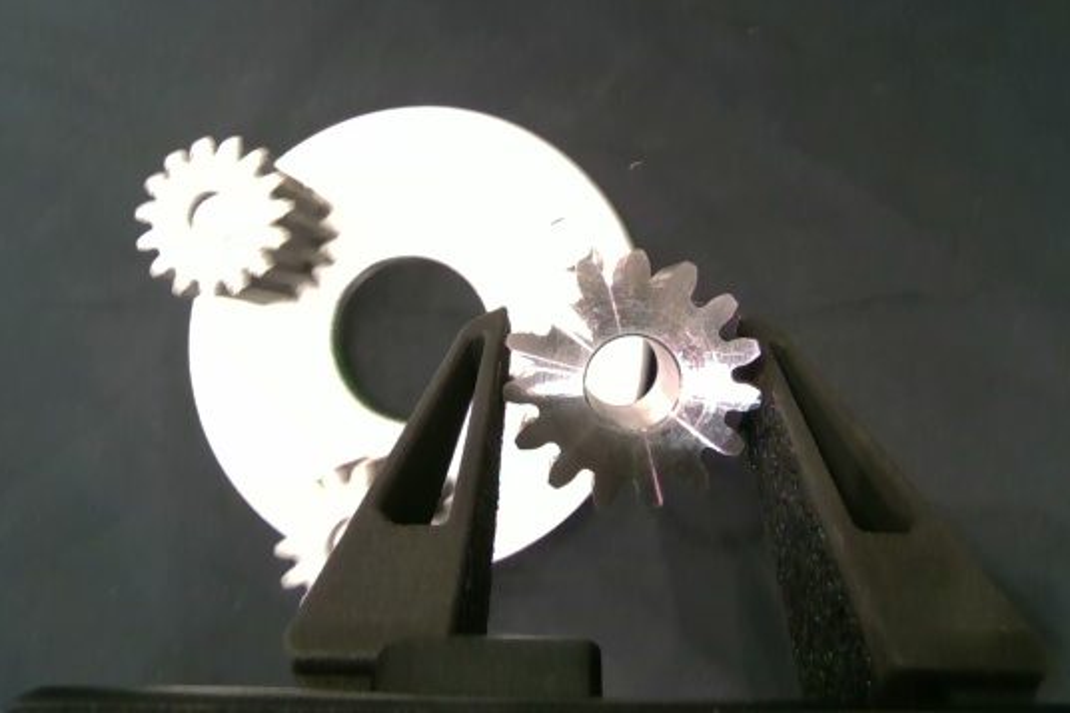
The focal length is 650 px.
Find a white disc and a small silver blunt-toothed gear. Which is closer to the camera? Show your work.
White disc: at (454, 192), depth ≈ 19.1 cm
Small silver blunt-toothed gear: at (240, 232), depth ≈ 16.9 cm
Comparison: 16.9 < 19.1
Answer: small silver blunt-toothed gear
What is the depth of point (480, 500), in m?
0.083
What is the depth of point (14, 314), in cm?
21.1
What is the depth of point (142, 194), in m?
0.208
